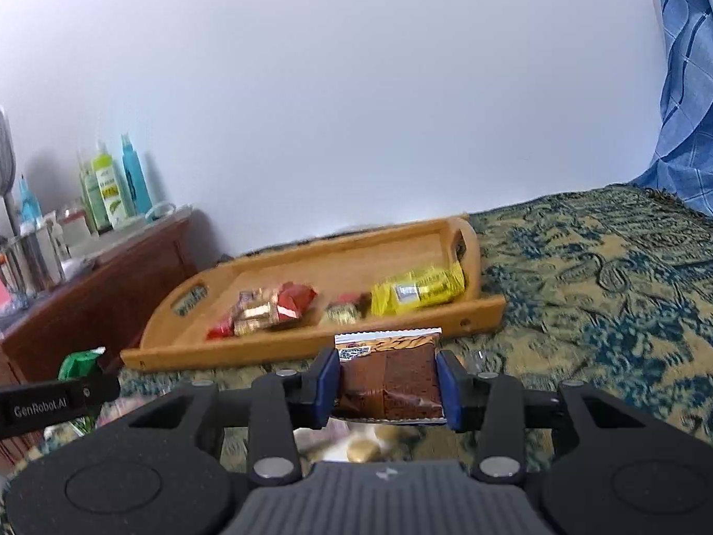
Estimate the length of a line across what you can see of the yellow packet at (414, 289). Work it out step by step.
True span ≈ 8.0 cm
Edge pixels: (371, 300), (464, 278)
Apparent span = √((464 - 371)² + (300 - 278)²) = 96 px
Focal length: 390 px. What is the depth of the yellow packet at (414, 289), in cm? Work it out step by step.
Depth = focal length · true span / apparent span = 390 · 8.0 / 96 = 32.5 cm
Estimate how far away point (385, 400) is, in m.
0.121
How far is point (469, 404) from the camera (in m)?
0.090
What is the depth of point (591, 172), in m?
0.666
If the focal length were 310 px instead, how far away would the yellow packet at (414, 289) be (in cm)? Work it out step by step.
Depth = focal length · true span / apparent span = 310 · 8.0 / 96 = 25.8 cm
